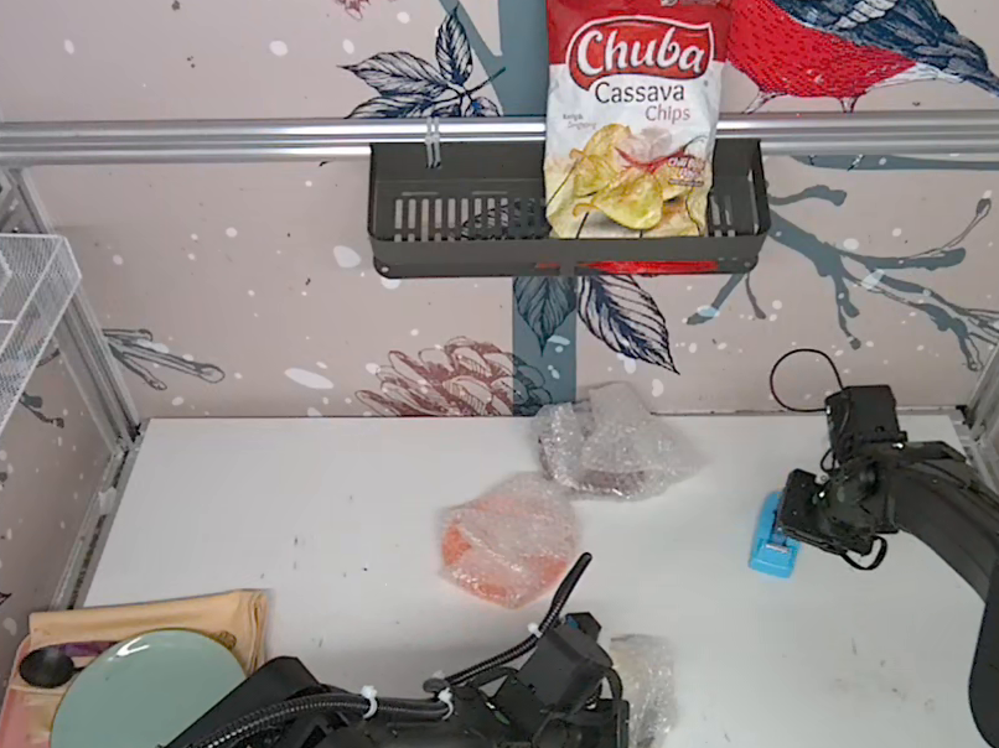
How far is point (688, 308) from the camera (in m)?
1.15
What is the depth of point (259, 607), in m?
1.01
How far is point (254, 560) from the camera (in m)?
1.09
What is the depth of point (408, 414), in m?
1.27
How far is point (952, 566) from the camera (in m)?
0.67
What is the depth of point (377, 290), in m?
1.13
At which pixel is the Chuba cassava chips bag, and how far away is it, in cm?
(631, 144), 87.3 cm
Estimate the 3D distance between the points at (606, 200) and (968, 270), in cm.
50.2
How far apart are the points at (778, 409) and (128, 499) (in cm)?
80.9
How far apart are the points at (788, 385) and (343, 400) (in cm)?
61.2
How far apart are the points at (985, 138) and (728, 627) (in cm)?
59.0
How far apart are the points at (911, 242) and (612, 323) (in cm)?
36.7
